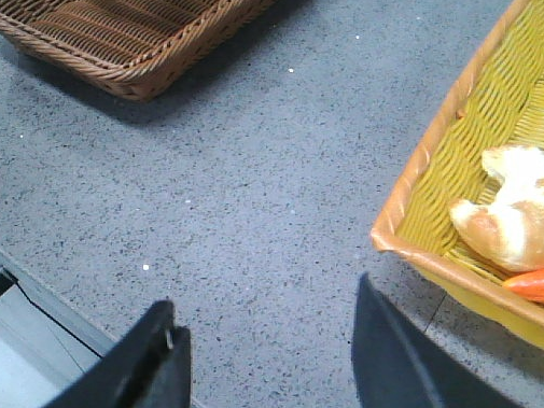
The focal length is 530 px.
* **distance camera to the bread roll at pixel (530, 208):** 32 cm
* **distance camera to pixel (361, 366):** 10 cm
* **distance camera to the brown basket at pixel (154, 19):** 54 cm
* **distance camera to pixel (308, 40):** 53 cm
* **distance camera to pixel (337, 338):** 34 cm
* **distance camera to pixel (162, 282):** 36 cm
